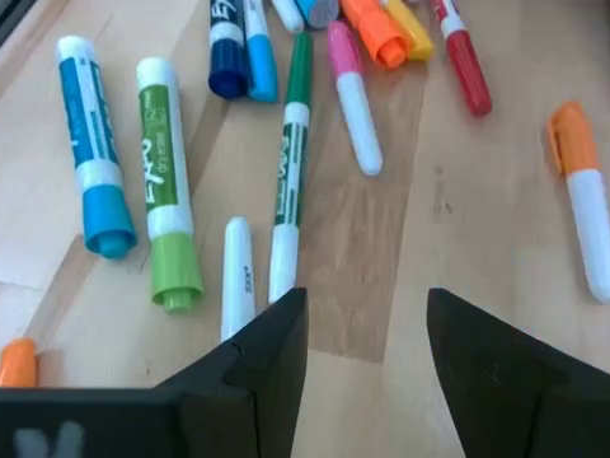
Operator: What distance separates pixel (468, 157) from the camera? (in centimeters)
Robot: 17.4 centimeters
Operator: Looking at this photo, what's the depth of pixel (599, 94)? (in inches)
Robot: 7.2 inches
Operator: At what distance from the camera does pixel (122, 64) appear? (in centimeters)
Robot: 21.8 centimeters
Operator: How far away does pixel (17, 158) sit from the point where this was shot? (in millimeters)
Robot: 197 millimeters
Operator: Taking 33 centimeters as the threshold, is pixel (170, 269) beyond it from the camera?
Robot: no
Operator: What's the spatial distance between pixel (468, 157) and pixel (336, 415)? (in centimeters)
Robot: 11.7 centimeters
